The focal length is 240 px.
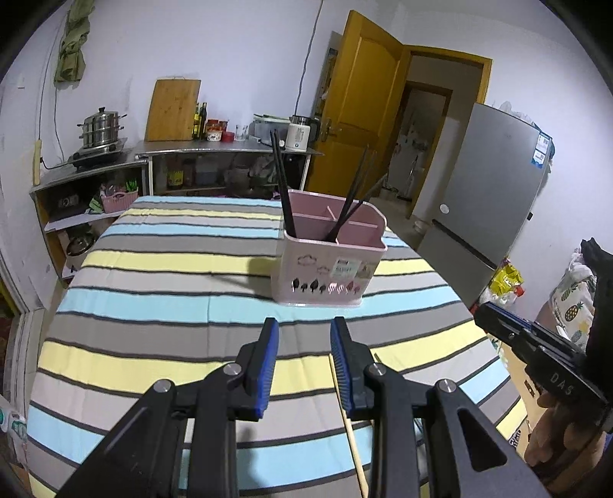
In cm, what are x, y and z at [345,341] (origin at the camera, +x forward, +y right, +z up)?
(9.5, 1.8, -3.3)

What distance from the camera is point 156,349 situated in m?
0.227

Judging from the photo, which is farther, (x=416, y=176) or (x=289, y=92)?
(x=416, y=176)

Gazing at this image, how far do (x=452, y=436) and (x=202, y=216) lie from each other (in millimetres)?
553

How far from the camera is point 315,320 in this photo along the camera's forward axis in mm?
326

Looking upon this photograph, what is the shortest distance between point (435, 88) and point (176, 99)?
9.987ft

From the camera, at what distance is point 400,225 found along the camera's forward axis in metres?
2.770

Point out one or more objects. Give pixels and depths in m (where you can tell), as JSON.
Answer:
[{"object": "grey fridge", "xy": [494, 184], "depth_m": 0.843}, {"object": "striped tablecloth", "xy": [153, 299], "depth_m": 0.281}, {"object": "pink utensil holder", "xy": [330, 261], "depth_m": 0.308}, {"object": "wooden chopstick", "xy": [347, 422]}]

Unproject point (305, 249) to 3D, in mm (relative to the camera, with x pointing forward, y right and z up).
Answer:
(292, 3, 17)

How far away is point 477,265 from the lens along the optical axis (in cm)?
100.0

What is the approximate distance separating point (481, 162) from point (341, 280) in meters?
1.149

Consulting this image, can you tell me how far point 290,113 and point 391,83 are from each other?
93.5cm

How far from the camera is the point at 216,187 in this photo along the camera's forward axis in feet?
4.921

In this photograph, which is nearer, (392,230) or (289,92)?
(289,92)

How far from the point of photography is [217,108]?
129.4cm

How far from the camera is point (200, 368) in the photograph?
22.7 cm

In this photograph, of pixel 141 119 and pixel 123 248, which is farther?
pixel 141 119

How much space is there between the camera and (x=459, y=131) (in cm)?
208.3
